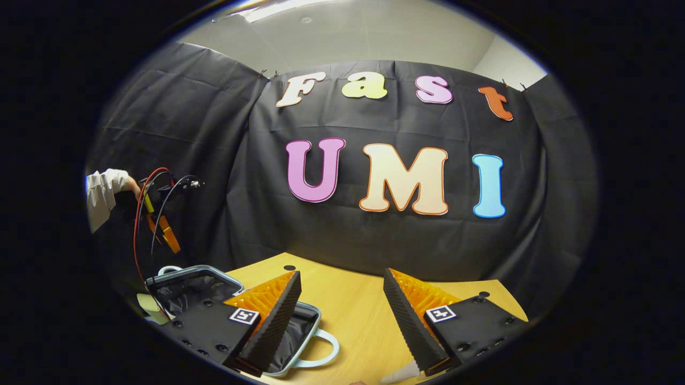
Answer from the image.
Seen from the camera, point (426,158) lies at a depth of 64.1 centimetres.
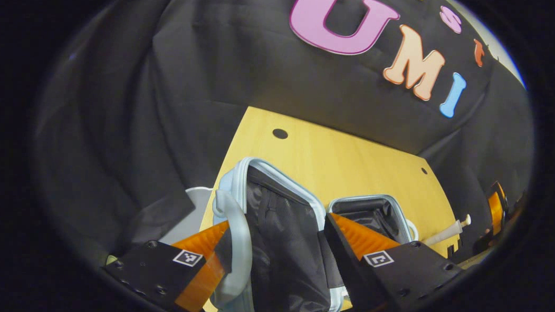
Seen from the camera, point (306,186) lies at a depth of 43.5 centimetres.
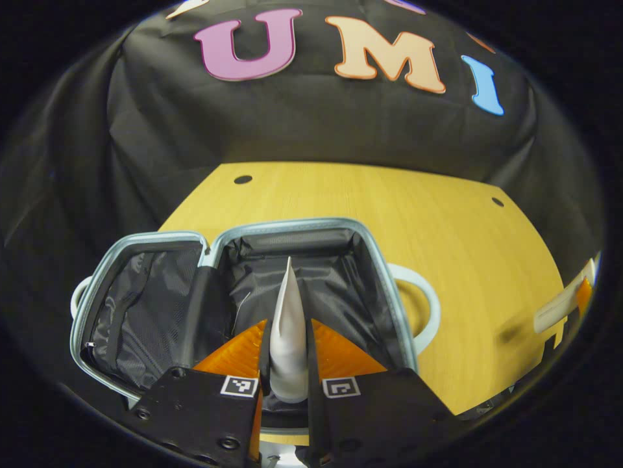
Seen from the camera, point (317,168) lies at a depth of 59.7 centimetres.
